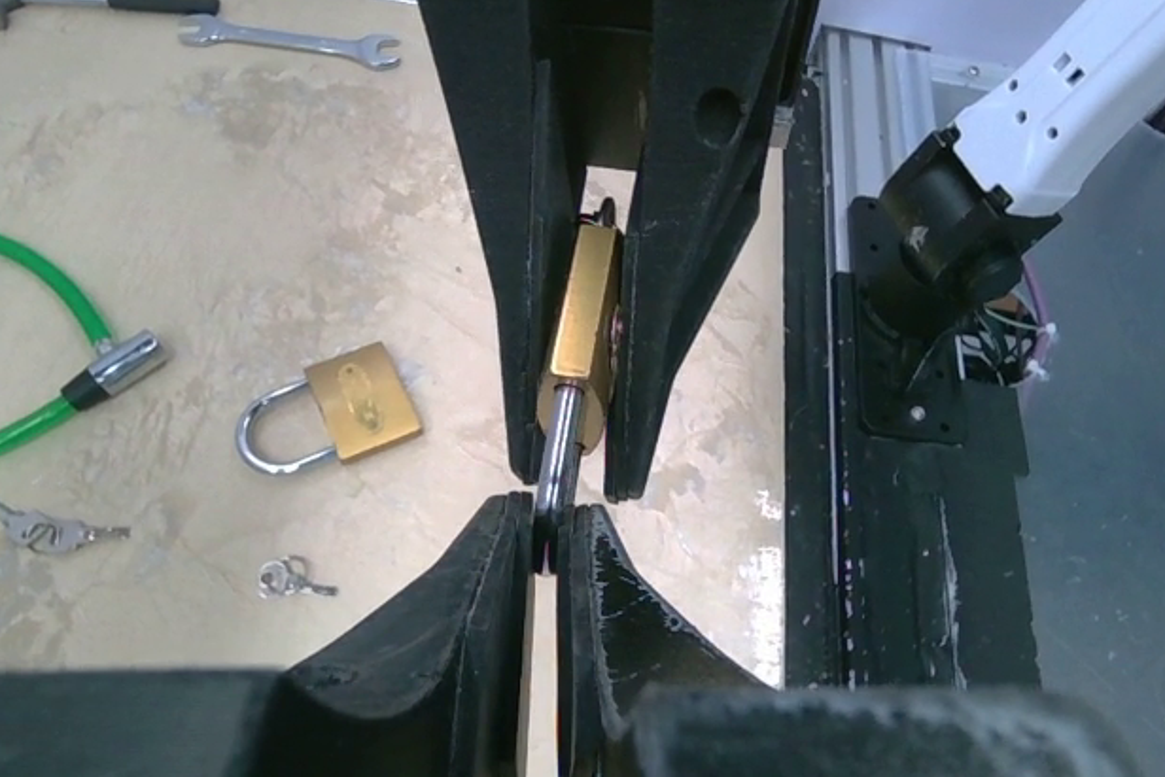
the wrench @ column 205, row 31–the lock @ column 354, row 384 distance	14 inches
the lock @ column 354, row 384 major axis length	4 inches
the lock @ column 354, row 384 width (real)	2 inches
